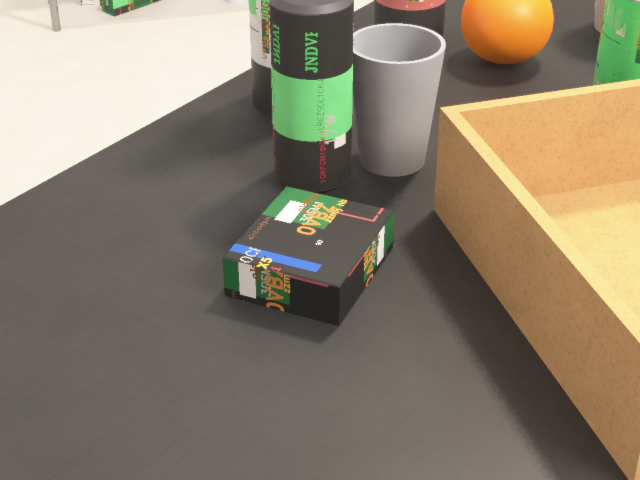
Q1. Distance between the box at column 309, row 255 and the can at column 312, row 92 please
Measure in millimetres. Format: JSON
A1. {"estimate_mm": 122}

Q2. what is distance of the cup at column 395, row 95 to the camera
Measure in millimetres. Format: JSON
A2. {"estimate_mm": 752}

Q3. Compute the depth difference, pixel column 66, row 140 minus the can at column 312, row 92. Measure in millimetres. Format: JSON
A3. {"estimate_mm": 1490}

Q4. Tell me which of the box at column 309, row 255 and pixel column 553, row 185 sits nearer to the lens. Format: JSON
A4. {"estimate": "box at column 309, row 255"}

